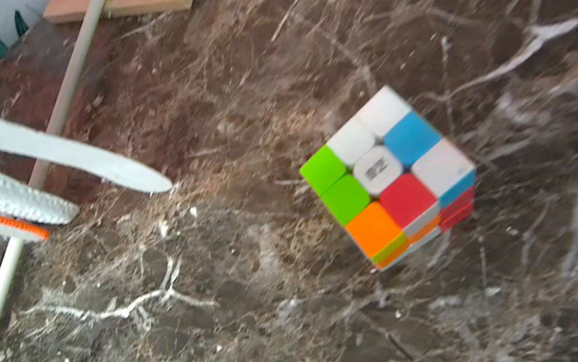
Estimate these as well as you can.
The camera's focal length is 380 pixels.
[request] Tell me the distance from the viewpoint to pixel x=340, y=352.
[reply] Roughly 219mm from the viewpoint.
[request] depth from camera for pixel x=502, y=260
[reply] Estimated at 205mm.
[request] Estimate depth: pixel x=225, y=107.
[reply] Somewhere near 305mm.
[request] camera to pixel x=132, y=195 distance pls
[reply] Close to 319mm.
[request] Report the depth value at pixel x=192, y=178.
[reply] It's roughly 298mm from the lens.
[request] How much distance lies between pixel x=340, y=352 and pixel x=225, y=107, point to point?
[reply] Just about 189mm.
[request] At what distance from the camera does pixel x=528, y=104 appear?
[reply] Looks like 223mm.
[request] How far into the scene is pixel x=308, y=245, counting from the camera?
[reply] Approximately 246mm.
